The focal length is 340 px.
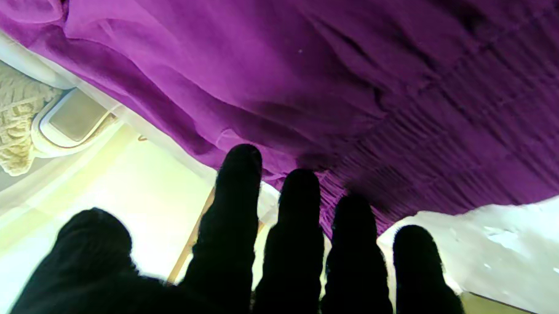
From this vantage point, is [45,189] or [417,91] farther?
[45,189]

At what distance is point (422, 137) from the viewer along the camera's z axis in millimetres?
100

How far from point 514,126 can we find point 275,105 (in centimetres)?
7.2

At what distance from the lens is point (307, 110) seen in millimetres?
116

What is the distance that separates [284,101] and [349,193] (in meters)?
0.043

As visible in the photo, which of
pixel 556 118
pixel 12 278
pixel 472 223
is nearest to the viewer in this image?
pixel 556 118

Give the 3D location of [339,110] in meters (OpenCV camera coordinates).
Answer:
(0.019, -0.015, 0.110)

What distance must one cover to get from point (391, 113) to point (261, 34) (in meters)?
0.048

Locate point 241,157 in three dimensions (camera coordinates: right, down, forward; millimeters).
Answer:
(-13, 0, 118)

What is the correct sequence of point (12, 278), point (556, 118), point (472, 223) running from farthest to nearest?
point (12, 278) > point (472, 223) > point (556, 118)

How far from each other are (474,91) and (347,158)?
0.045m

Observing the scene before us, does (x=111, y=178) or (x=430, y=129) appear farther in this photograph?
(x=111, y=178)

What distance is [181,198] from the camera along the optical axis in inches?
22.44

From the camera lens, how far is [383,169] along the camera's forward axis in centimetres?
11.4

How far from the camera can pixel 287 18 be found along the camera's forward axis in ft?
0.339

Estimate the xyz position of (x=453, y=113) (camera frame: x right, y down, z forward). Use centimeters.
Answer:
(4.6, -1.1, 9.2)

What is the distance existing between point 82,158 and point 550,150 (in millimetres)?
681

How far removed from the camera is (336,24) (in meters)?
0.094

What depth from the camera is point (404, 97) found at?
97 millimetres

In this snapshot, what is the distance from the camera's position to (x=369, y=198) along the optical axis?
0.125 m

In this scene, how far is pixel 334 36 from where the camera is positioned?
0.097 m

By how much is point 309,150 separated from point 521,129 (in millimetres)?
66

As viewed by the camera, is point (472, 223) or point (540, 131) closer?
point (540, 131)
